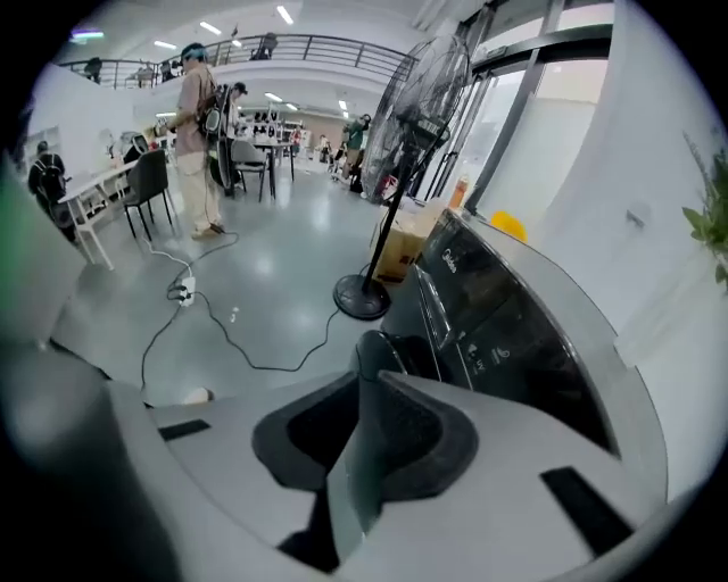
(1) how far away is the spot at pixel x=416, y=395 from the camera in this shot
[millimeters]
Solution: It's 75 mm away.
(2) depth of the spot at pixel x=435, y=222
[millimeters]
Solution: Maybe 1190 mm.
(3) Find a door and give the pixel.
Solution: x=491, y=315
